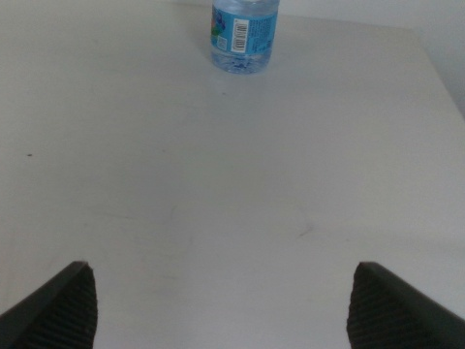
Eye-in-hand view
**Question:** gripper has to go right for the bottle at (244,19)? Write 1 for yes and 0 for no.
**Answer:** 1

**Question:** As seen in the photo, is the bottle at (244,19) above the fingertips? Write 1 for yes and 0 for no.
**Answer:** 1

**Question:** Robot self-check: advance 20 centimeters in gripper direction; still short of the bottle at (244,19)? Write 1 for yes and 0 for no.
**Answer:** 1

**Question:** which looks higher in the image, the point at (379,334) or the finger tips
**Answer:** the finger tips

